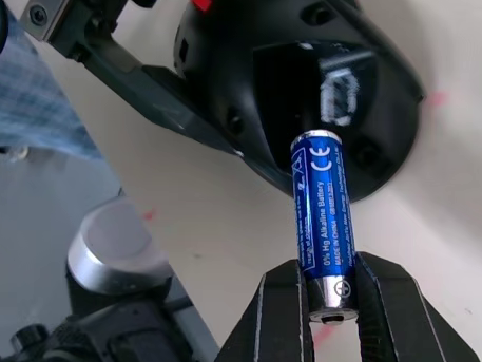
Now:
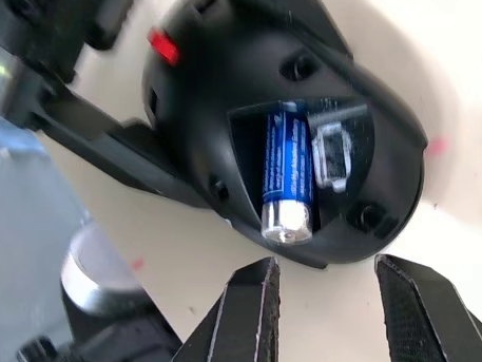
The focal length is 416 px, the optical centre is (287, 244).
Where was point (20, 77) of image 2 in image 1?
[65, 5]
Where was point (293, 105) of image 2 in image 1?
[309, 46]
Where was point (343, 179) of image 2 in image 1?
[347, 116]
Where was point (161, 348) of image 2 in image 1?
[158, 331]
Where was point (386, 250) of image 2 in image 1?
[384, 194]
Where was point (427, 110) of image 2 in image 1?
[429, 64]
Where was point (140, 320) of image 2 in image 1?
[139, 303]
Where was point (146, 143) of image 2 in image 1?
[173, 83]
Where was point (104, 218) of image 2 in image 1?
[120, 171]
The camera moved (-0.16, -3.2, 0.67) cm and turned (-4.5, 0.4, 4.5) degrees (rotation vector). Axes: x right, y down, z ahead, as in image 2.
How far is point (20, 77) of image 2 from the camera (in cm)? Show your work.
Same point in image 1: (65, 5)
Lens distortion: small
With the camera's turn undone = (65, 5) rotated by (4.5, -0.4, -4.5) degrees = (30, -22)
Parallax in y = -22 − 77 = -99 px
Pixels from centre = -22 − 244 = -266 px
Depth = (focal length × move down − pixels from centre × move ahead) / parallax = (416 × (-3.2) − (-266) × 0.67) / (-99) = (-1331.2 − (-178.22)) / (-99) = -1152.98 / (-99) = 11.6 cm
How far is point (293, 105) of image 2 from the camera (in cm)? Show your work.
Same point in image 1: (309, 46)
Lens distortion: small
With the camera's turn undone = (309, 46) rotated by (4.5, -0.4, -4.5) degrees = (289, 3)
Parallax in y = 3 − 105 = -102 px
Pixels from centre = 3 − 244 = -241 px
Depth = (focal length × move down − pixels from centre × move ahead) / parallax = (416 × (-3.2) − (-241) × 0.67) / (-102) = (-1331.2 − (-161.47)) / (-102) = -1169.73 / (-102) = 11.5 cm
